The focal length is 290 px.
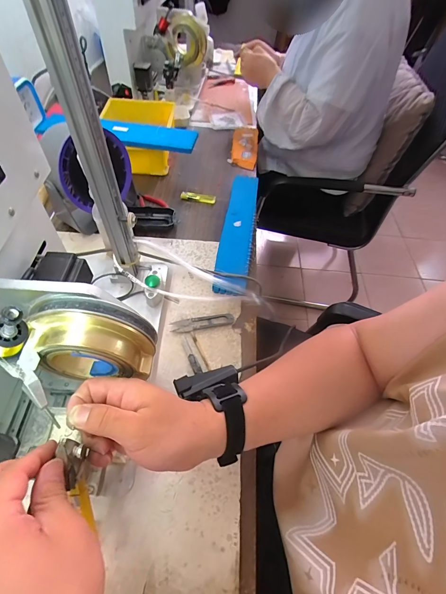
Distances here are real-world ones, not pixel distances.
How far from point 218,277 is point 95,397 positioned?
0.299 m

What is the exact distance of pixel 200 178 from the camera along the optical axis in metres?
0.705

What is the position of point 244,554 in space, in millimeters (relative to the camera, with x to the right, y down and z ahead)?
(23, 283, 323)

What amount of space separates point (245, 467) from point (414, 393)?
22.2cm

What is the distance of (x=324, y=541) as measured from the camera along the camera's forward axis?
0.281m

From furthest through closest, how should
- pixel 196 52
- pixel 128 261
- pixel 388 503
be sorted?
1. pixel 196 52
2. pixel 128 261
3. pixel 388 503

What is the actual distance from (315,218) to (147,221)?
632mm

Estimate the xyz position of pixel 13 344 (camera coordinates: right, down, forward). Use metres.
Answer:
(-0.174, 0.039, 0.243)

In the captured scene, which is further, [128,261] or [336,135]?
[336,135]

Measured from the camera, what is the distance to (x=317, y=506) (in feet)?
1.050

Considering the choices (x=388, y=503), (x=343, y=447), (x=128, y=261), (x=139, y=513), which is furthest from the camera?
(x=128, y=261)

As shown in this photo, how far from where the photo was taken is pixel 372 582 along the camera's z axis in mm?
222

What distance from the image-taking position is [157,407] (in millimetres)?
257

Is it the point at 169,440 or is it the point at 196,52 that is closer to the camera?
the point at 169,440

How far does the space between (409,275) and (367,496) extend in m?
1.434

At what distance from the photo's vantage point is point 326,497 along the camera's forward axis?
12.28 inches

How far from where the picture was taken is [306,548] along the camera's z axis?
0.929 ft

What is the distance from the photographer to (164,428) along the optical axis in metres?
0.249

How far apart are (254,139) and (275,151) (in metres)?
0.110

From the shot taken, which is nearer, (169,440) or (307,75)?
(169,440)

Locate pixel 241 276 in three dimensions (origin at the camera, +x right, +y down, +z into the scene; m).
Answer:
(0.034, -0.037, 0.528)

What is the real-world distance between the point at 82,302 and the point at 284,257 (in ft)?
4.368

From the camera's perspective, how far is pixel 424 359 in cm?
27.4
